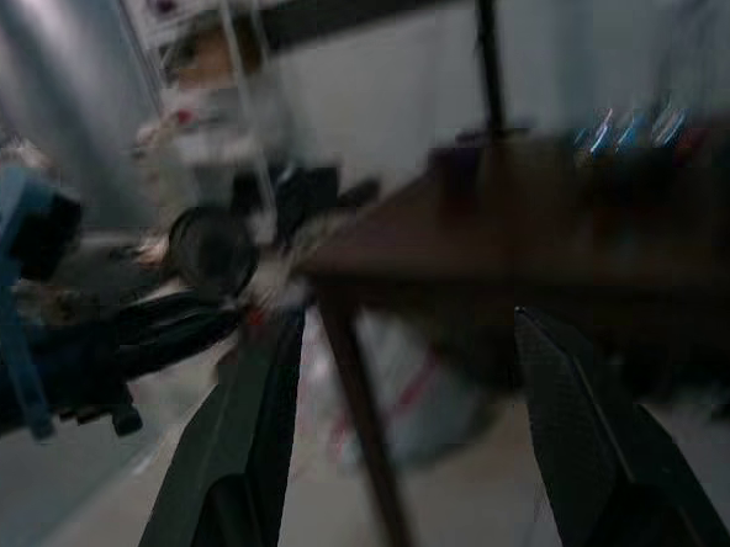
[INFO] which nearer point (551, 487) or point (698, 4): point (551, 487)
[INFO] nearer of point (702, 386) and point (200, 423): point (200, 423)
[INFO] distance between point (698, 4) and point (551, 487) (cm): 88.1
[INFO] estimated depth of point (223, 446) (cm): 7.2
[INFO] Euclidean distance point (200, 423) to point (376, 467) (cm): 74.8
